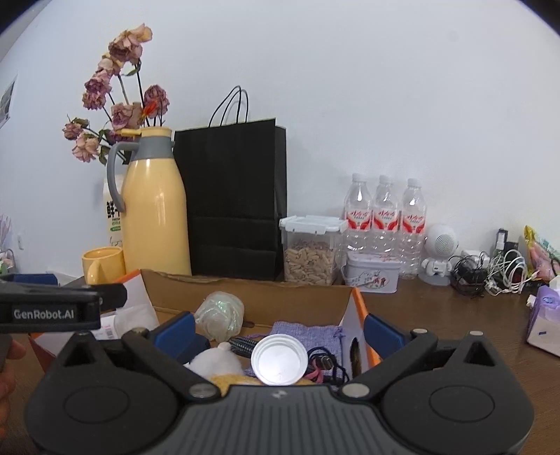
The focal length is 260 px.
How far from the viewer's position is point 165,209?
1.397 ft

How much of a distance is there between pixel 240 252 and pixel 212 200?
0.127m

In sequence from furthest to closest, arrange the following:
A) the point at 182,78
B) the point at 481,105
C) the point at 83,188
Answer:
the point at 83,188 → the point at 182,78 → the point at 481,105

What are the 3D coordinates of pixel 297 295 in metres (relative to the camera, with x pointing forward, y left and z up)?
(0.336, -0.021, -0.055)

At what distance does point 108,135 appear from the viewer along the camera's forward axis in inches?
20.08

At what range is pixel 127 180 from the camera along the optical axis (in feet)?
1.311

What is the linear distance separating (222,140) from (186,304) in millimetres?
334

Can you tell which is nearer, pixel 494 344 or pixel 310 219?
pixel 494 344

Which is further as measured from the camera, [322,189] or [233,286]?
[322,189]

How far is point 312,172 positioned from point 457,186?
35.6 centimetres

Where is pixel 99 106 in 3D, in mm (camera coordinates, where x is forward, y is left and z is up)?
(459, 454, 366)

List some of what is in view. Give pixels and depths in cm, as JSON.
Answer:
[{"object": "round white lid", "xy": [279, 361], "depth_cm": 17.8}, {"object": "lilac knitted pouch", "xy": [305, 333], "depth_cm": 32.6}]

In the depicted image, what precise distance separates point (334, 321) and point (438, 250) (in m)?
0.329

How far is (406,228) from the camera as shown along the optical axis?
0.508 metres

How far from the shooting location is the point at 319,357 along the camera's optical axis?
0.678 feet

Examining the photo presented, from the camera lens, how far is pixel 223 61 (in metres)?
0.533

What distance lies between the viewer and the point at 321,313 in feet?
1.106

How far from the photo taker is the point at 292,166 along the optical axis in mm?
578
